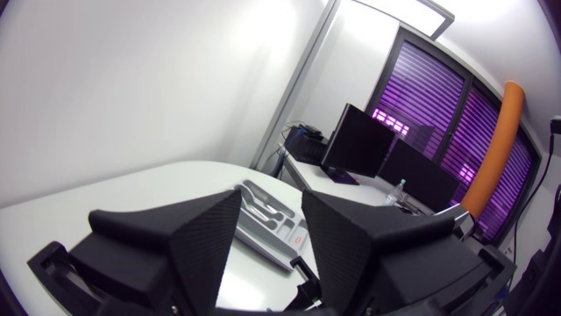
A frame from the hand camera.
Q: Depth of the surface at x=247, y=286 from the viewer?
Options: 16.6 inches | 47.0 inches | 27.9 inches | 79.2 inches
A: 16.6 inches
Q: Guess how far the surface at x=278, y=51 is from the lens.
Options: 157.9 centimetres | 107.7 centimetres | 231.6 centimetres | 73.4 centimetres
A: 107.7 centimetres
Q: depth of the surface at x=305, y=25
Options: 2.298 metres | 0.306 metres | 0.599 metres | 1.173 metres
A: 1.173 metres
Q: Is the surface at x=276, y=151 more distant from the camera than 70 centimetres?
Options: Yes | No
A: Yes
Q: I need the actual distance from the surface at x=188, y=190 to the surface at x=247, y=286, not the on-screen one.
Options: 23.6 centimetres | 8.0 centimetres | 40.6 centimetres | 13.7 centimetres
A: 40.6 centimetres
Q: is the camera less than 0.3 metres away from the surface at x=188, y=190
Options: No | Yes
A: No
